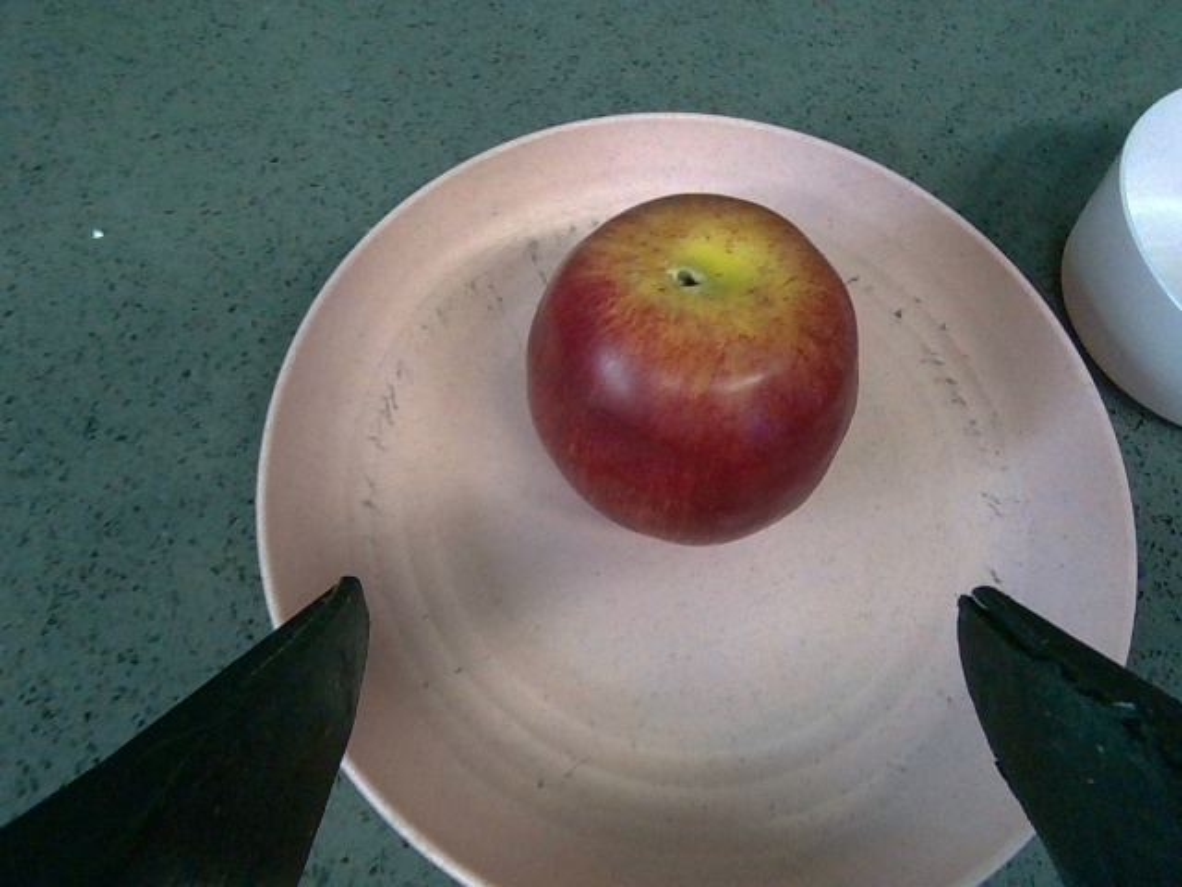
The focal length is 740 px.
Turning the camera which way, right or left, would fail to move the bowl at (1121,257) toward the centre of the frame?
left

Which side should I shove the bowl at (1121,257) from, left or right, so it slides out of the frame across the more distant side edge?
right

